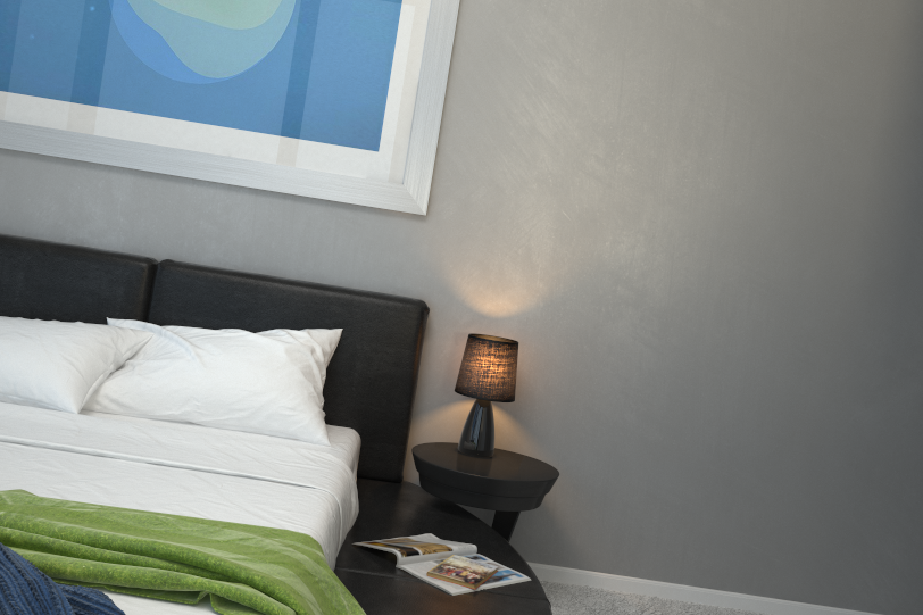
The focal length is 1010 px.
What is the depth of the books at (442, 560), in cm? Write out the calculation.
Edge pixels: (354, 543), (530, 580)
Actual size ≈ 48.1 cm
Size in the image = sqrt((530 - 354)^2 + (580 - 543)^2) = 180 px
Depth = focal length * actual size / size in the image = 1010 * 48.1 / 180 = 269.9 cm
